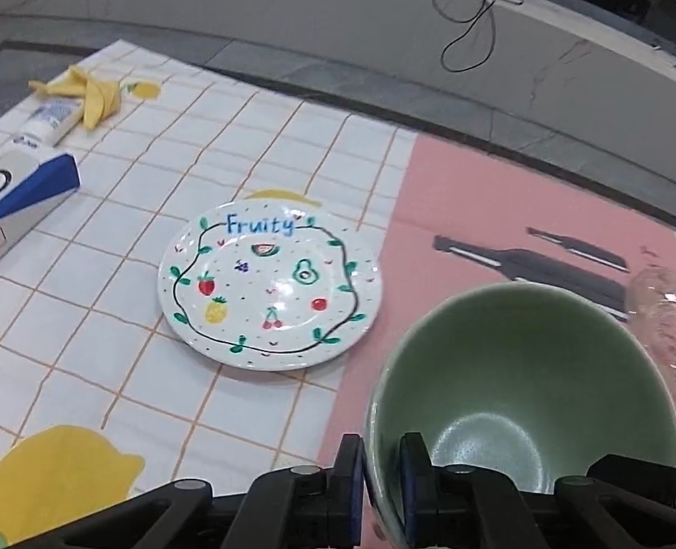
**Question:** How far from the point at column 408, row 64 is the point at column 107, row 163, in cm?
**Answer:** 113.0

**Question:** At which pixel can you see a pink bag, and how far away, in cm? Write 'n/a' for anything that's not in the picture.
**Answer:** n/a

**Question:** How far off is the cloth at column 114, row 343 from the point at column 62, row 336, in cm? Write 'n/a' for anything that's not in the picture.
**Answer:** 3.6

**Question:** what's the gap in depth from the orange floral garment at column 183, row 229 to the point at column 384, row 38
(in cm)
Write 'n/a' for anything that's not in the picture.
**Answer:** n/a

